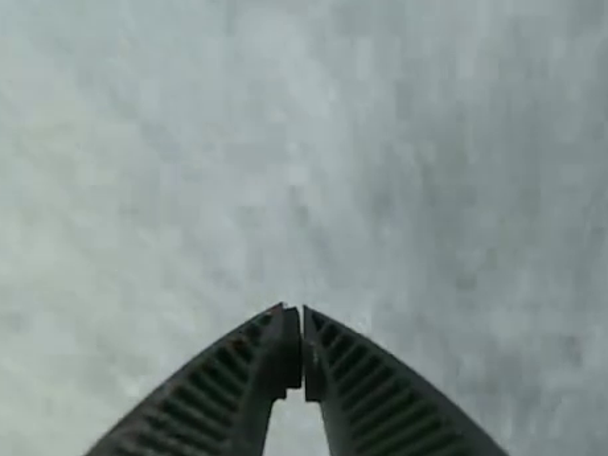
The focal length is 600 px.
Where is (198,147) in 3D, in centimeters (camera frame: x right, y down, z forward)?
(-2.6, -2.0, 15.1)

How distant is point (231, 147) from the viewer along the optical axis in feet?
0.49

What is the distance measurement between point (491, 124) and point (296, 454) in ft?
0.30

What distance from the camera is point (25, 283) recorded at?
0.17 meters

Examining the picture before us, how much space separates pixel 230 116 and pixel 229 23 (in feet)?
0.07

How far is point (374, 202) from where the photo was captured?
0.469 ft

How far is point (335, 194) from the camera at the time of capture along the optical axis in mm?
145

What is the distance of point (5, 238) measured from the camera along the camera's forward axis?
165 mm

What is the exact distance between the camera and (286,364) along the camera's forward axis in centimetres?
12.2

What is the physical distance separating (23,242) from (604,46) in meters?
0.15

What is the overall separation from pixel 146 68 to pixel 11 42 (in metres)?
0.04

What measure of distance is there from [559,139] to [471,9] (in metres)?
0.04

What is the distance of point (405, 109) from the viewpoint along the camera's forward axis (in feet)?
0.46

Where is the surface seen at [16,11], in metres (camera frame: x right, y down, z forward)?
(-0.072, -0.054, 0.158)

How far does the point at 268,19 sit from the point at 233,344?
78 mm

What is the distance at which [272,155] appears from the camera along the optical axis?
0.483 ft

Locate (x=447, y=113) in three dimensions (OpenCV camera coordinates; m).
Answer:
(0.033, -0.027, 0.138)

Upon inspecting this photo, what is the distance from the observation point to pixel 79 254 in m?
0.16
